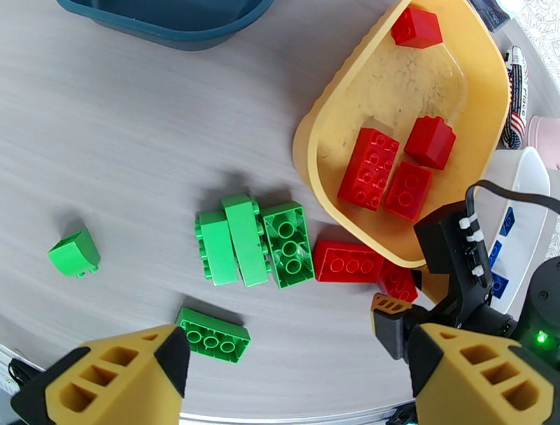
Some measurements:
To place a cup beside the green brick at pixel (216, 338) on the side away from the small green lego at pixel (74, 256), should it go right or left of the green brick at pixel (216, 338) in the image?
=> right
If a spotlight crossed the photo starting at the left edge, would it light the small green lego at pixel (74, 256) after or before lighting the centre?
=> before
With x increasing toward the image's left edge, which of the green brick at pixel (216, 338) or the small red lego at pixel (364, 182) has the smaller x?
=> the small red lego
If something struck the yellow container at pixel (388, 84) on its right as seen in the photo, would the yellow container at pixel (388, 84) move toward the middle or the edge of the frame?
=> the middle
